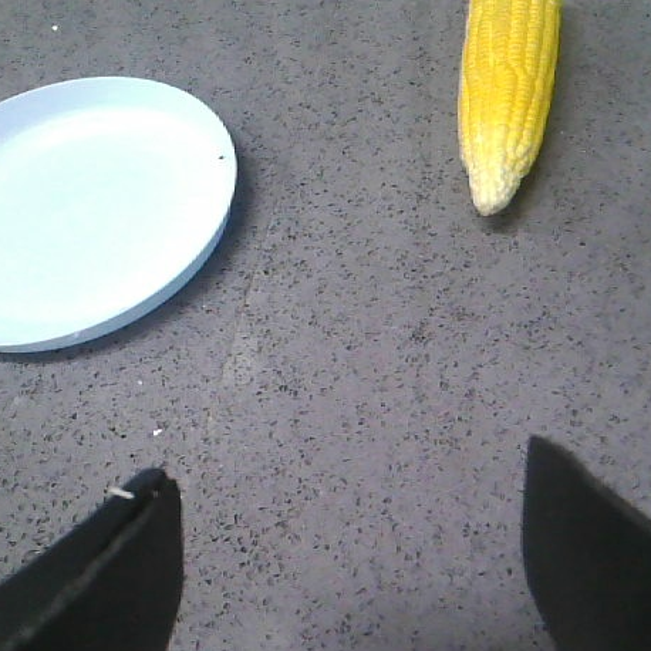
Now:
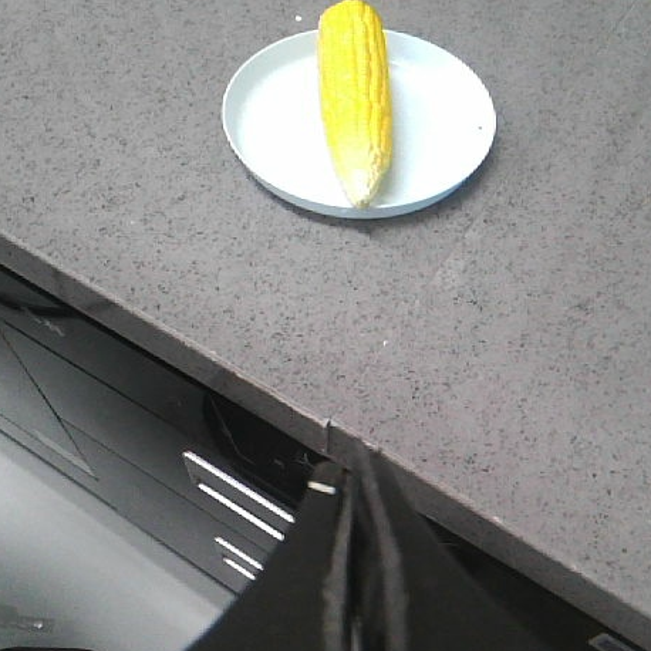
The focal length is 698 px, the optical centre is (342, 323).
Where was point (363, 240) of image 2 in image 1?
[117, 363]
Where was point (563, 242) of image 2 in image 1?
[368, 260]
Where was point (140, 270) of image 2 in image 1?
out of view
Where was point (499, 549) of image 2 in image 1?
out of view
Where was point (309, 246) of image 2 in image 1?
[45, 401]
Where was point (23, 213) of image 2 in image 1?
out of view
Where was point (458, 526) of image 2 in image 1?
out of view
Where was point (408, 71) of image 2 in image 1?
[116, 120]
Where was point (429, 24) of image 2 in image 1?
[130, 53]
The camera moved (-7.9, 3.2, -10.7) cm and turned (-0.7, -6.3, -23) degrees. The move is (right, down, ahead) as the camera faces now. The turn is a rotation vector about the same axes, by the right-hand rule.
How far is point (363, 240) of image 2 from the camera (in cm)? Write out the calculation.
Same point in image 1: (117, 363)
Lens distortion: small
Corrected for the turn = (117, 363) rotated by (0.7, 6.3, 23) degrees = (201, 280)
Shift in x = 201 - 363 = -162 px
Pixels from centre = 201 - 342 = -141 px
Depth = (focal length × move right - pixels from centre × move ahead) / shift = (698 × (-7.9) - (-141) × (-10.7)) / (-162) = (-5514.2 - 1508.7) / (-162) = -7022.9 / (-162) = 43.4 cm
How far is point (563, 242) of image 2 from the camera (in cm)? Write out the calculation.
Same point in image 1: (368, 260)
Lens distortion: small
Corrected for the turn = (368, 260) rotated by (0.7, 6.3, 23) degrees = (468, 282)
Shift in x = 468 - 563 = -95 px
Pixels from centre = 468 - 342 = 126 px
Depth = (focal length × move right - pixels from centre × move ahead) / shift = (698 × (-7.9) - 126 × (-10.7)) / (-95) = (-5514.2 - (-1348.2)) / (-95) = -4166 / (-95) = 43.9 cm
